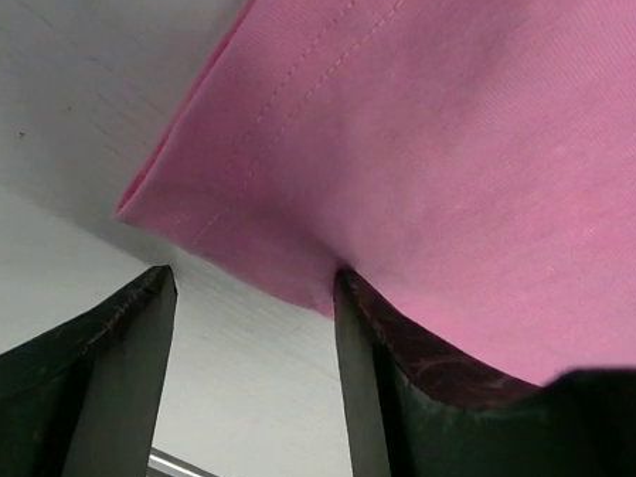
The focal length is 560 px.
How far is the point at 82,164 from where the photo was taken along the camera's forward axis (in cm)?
12.9

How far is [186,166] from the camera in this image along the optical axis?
12.6 cm

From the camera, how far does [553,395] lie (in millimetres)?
41

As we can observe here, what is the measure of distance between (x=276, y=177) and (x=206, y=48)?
0.111 ft

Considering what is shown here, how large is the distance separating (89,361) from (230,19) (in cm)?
6.8

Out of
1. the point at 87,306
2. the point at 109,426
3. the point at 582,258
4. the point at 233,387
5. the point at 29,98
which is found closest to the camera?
the point at 109,426

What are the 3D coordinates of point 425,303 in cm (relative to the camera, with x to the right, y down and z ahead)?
(2.9, 1.8, 15.8)

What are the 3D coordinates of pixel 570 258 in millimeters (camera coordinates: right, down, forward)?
(63, 5, 144)

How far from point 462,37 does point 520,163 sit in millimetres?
33

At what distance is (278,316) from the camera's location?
16.4 cm

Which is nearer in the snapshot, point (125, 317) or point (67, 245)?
point (125, 317)

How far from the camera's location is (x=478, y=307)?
0.158m

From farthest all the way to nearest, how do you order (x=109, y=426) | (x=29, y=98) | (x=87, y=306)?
(x=87, y=306) → (x=29, y=98) → (x=109, y=426)

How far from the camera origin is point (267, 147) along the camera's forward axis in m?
0.124

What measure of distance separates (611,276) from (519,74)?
6.6 cm

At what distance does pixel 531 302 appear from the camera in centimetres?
15.5

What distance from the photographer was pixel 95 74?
113 millimetres

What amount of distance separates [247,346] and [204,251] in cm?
4.2

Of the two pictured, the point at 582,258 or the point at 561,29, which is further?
the point at 582,258

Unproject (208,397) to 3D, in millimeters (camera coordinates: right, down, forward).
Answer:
(-39, 56, 195)

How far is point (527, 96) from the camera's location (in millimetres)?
114

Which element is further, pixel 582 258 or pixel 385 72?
pixel 582 258

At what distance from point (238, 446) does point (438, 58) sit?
16.9 centimetres
